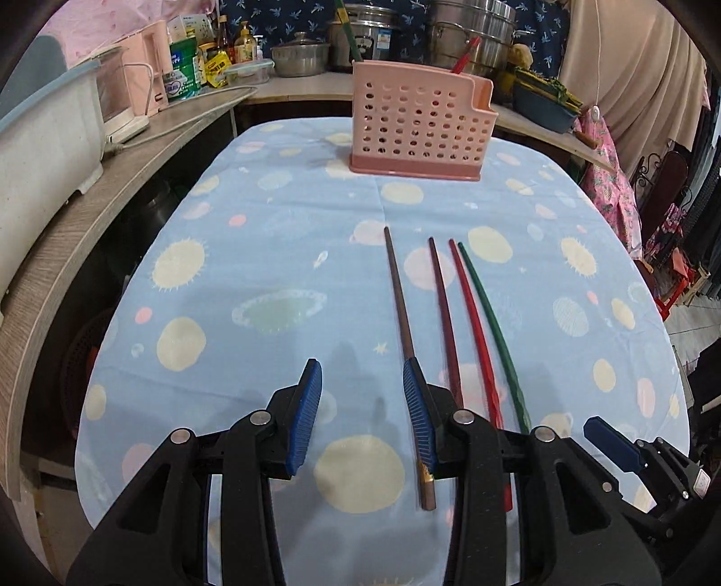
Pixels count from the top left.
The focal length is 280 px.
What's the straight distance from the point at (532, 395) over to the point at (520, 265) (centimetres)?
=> Approx. 13.7 cm.
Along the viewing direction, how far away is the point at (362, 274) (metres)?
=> Approx. 0.233 m.
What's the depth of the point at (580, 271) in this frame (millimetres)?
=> Approx. 254 mm.
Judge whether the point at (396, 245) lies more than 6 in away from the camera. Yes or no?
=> Yes.
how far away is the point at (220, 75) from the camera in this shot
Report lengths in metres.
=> Approx. 0.618 m.
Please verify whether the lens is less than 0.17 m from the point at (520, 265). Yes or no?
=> No.
